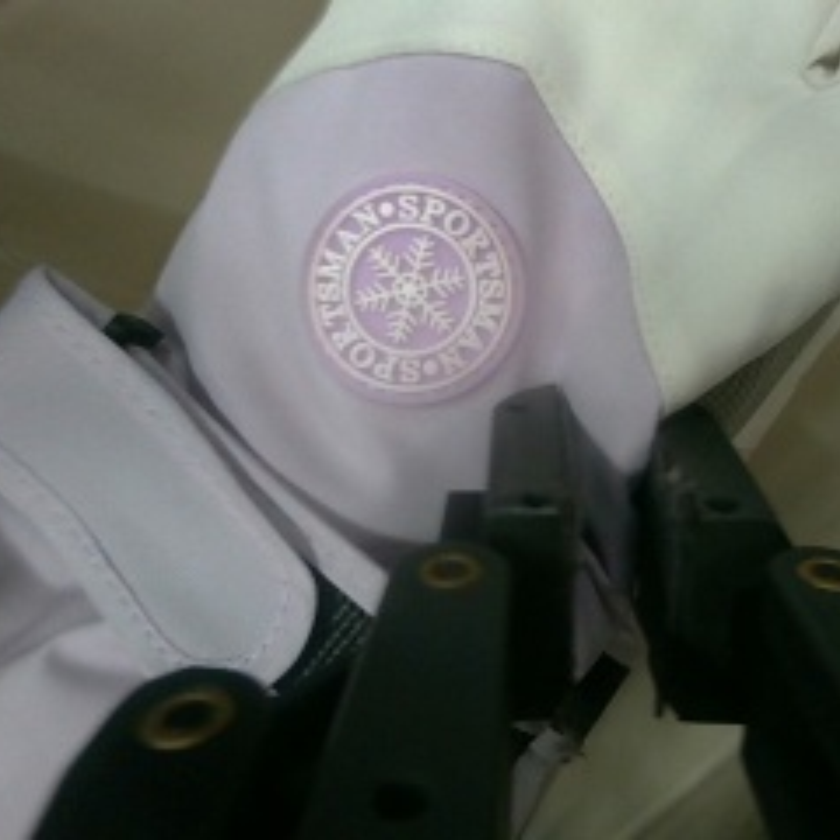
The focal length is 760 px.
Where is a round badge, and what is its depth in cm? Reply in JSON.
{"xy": [414, 278], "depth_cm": 8.3}
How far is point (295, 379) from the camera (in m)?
0.086
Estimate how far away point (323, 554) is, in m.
0.082
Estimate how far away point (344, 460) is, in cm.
8.5
